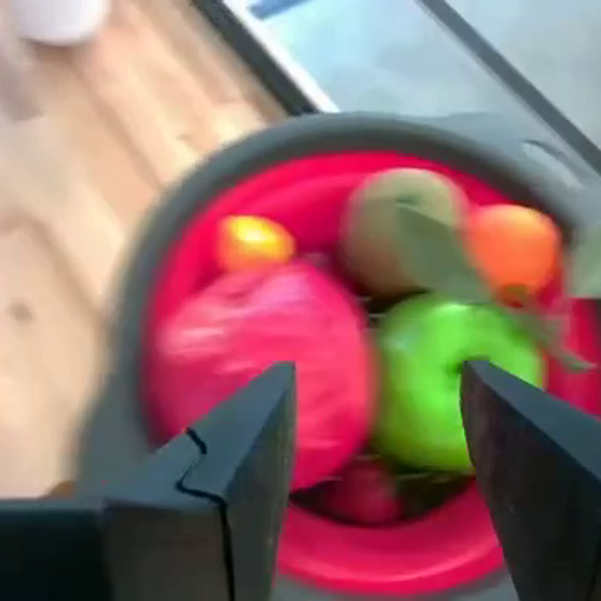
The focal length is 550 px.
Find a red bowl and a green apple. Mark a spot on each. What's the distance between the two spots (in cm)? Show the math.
Red bowl: pixel (421, 556), depth ≈ 19.7 cm
Green apple: pixel (439, 333), depth ≈ 20.8 cm
Gap in the image plane ≈ 8.1 cm
Depth gap = 20.8 − 19.7 = 1.1 cm
Straight-line distance = √(gap in the image plane² + depth gap²) = √(8.1² + 1.1²) = 8.2 cm
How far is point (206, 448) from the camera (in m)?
0.070
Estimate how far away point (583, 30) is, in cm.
185.6
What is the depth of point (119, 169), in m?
0.461
